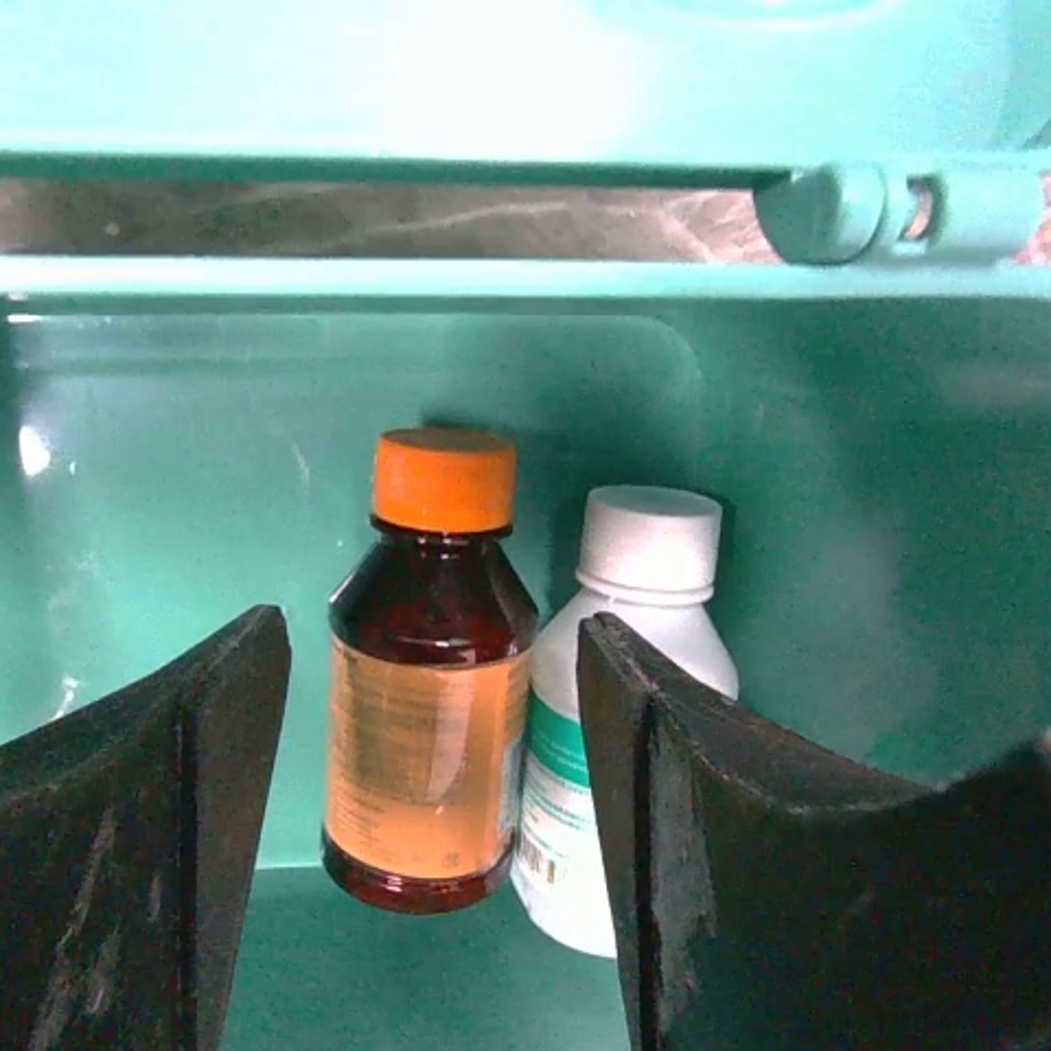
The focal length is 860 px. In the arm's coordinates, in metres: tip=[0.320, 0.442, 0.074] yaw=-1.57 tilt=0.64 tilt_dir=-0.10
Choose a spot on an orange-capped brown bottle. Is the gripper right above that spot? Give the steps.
Orange-capped brown bottle: pixel (432, 614)
Going straight down, the gripper lands at: (441, 580)
Offset right in the image ≈ -0.002 m
Offset up in the image ≈ -0.006 m
Image right, in the arm's axes = (cos(yaw), sin(yaw)) = (cos(-1.57), sin(-1.57)) = (0.001, -1.000)
Image up, in the arm's axes = (-sin(yaw), cos(yaw)) = (1.000, 0.001)
Move = offset right × image right + offset up × image up = -0.002 × (0.001, -1.000) + (-0.006) × (1.000, 0.001) = (-0.006, 0.002) m
Target = tip + move = (0.320, 0.442) + (-0.006, 0.002) = (0.314, 0.444) m
Distance to move = √((-0.006)² + 0.002²) = 0.006 m
Lined up (within 0.02 m)? 0.006 < 0.02, so yes
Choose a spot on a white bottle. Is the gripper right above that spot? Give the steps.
White bottle: pixel (647, 570)
Going straight down, the gripper lands at: (441, 580)
Offset right in the image ≈ 0.042 m
Offset up in the image ≈ 0.000 m
Image right, in the arm's axes = (cos(yaw), sin(yaw)) = (cos(-1.57), sin(-1.57)) = (0.001, -1.000)
Image up, in the arm's axes = (-sin(yaw), cos(yaw)) = (1.000, 0.001)
Move = offset right × image right + offset up × image up = 0.042 × (0.001, -1.000) + 0.000 × (1.000, 0.001) = (0.000, -0.042) m
Target = tip + move = (0.320, 0.442) + (0.000, -0.042) = (0.320, 0.400) m
Distance to move = √(0.000² + (-0.042)²) = 0.042 m
Lined up (within 0.02 m)? 0.042 ≥ 0.02, so no
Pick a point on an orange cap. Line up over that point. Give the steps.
Orange cap: pixel (445, 480)
Going straight down, the gripper lands at: (441, 580)
Offset right in the image ≈ 0.001 m
Offset up in the image ≈ 0.020 m
Image right, in the arm's axes = (cos(yaw), sin(yaw)) = (cos(-1.57), sin(-1.57)) = (0.001, -1.000)
Image up, in the arm's axes = (-sin(yaw), cos(yaw)) = (1.000, 0.001)
Move = offset right × image right + offset up × image up = 0.001 × (0.001, -1.000) + 0.020 × (1.000, 0.001) = (0.020, -0.001) m
Target = tip + move = (0.320, 0.442) + (0.020, -0.001) = (0.340, 0.441) m
Distance to move = √(0.020² + (-0.001)²) = 0.02002 m
Lined up to begin with (within 0.02 m)? 0.02002 ≥ 0.02, so no
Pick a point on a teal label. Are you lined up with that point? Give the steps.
Teal label: pixel (552, 734)
Going straight down, the gripper lands at: (441, 580)
Offset right in the image ≈ 0.024 m
Offset up in the image ≈ -0.036 m
Image right, in the arm's axes = (cos(yaw), sin(yaw)) = (cos(-1.57), sin(-1.57)) = (0.001, -1.000)
Image up, in the arm's axes = (-sin(yaw), cos(yaw)) = (1.000, 0.001)
Move = offset right × image right + offset up × image up = 0.024 × (0.001, -1.000) + (-0.036) × (1.000, 0.001) = (-0.036, -0.024) m
Target = tip + move = (0.320, 0.442) + (-0.036, -0.024) = (0.284, 0.418) m
Distance to move = √((-0.036)² + (-0.024)²) = 0.043 m
Lined up (within 0.02 m)? 0.043 ≥ 0.02, so no
